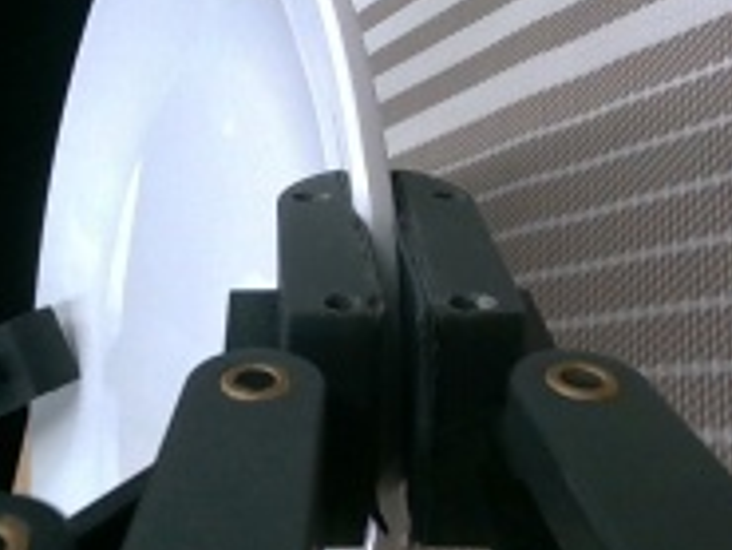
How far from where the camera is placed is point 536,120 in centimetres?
22.8

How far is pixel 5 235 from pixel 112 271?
3.467ft

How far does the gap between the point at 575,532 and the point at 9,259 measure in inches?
49.74

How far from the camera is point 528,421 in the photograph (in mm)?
68

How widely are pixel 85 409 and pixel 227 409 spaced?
0.20 m

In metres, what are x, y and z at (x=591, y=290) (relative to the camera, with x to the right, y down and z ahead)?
(0.051, 0.003, 0.201)

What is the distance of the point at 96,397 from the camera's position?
0.24 m

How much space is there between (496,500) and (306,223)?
3.3cm

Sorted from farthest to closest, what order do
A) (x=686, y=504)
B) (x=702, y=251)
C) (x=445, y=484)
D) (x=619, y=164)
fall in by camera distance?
1. (x=619, y=164)
2. (x=702, y=251)
3. (x=445, y=484)
4. (x=686, y=504)

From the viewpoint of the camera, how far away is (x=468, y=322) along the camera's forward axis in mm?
76

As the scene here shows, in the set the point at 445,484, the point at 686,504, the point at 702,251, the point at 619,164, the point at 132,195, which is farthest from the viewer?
the point at 132,195

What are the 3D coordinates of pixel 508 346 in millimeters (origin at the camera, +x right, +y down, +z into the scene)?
(12, 6, 77)

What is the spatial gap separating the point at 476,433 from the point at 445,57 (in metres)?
0.20

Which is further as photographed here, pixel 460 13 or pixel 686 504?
pixel 460 13

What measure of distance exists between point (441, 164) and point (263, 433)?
199mm

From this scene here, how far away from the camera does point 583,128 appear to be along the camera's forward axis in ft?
0.70

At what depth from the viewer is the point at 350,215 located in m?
0.09

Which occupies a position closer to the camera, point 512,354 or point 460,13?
point 512,354

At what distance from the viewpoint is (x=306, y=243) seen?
0.285ft

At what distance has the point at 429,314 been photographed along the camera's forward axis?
0.08 meters

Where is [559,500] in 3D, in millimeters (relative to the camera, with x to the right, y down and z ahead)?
(13, 15, 63)

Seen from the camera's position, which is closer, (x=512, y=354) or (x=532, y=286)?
(x=512, y=354)

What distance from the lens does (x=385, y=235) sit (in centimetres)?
9.2
